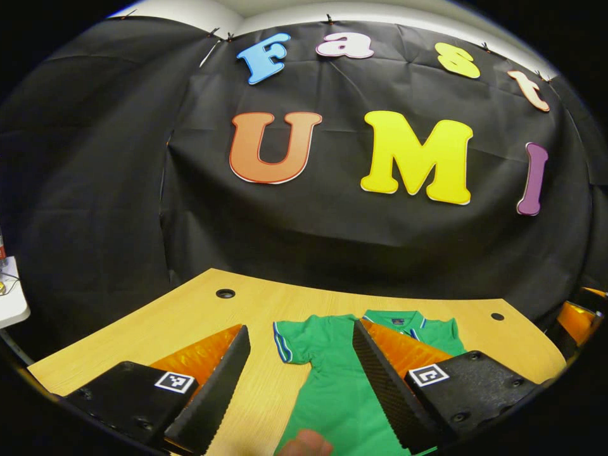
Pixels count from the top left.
Q1. Going by depth from the camera, is the point at (x=307, y=383) the nearer one relative to the wooden desk seen at (x=166, y=329)? True or false?
A1. True.

Q2. Going by depth from the camera, is the point at (x=330, y=332) the nearer one relative to the point at (x=221, y=304)? True or false?
A2. True.

Q3. Going by depth from the camera, is the point at (x=265, y=110) the nearer one relative to the point at (x=409, y=320)? True or false?
A3. False.

Q4. If I drew a straight line from the point at (x=294, y=143) to the wooden desk seen at (x=166, y=329), how long would it be? Use meters.
A4. Approximately 0.614 m.

Q5. Quick one: depth of the point at (x=291, y=175)? Use meters.
A5. Approximately 0.552 m.

